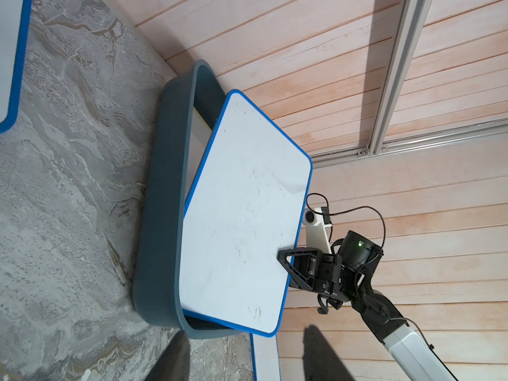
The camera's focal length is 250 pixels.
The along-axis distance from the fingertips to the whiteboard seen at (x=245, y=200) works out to 25.7 centimeters.
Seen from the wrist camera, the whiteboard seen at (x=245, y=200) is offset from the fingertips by 0.3 centimeters to the left.
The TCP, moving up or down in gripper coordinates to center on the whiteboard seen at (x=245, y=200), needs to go 8.4 centimeters down.
